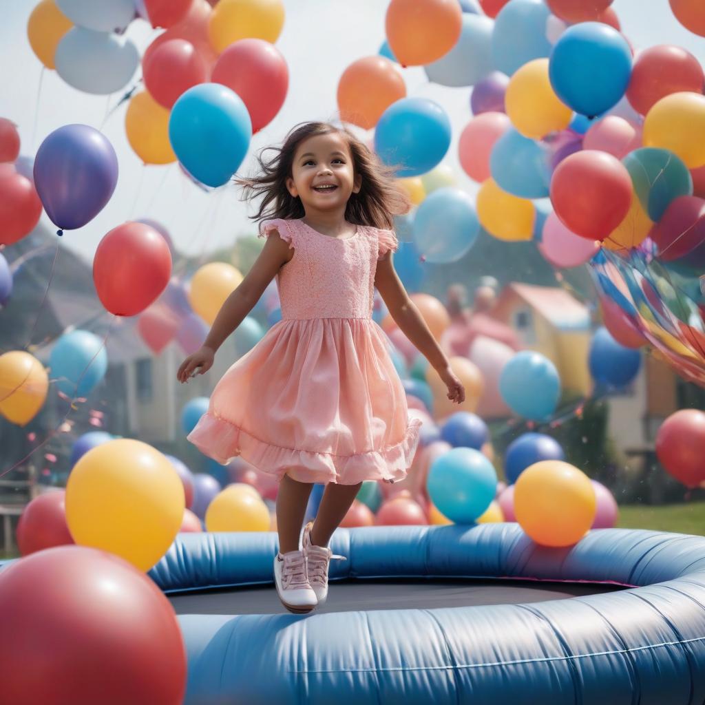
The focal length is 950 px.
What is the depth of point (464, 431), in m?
5.36
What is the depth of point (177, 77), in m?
4.17
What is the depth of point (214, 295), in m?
5.10
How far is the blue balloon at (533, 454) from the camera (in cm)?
499.2
